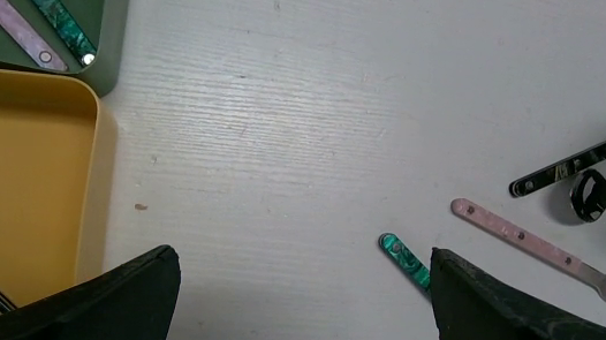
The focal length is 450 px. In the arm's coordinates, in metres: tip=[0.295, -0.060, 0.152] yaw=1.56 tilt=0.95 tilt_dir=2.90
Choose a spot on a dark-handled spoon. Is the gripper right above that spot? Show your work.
Dark-handled spoon: at (592, 194)
Going straight down, the gripper lands at: (245, 239)
Offset right in the picture ≈ 0.262 m
Offset up in the picture ≈ 0.032 m
Picture right, in the arm's axes = (cos(yaw), sin(yaw)) = (cos(1.56), sin(1.56)) = (0.011, 1.000)
Picture up, in the arm's axes = (-sin(yaw), cos(yaw)) = (-1.000, 0.011)
Move = offset right × picture right + offset up × picture up = 0.262 × (0.011, 1.000) + 0.032 × (-1.000, 0.011) = (-0.029, 0.262) m
New position = tip + move = (0.295, -0.060) + (-0.029, 0.262) = (0.266, 0.202) m
Distance to move = √((-0.029)² + 0.262²) = 0.264 m
Lined up (within 0.02 m)? 0.264 ≥ 0.02, so no
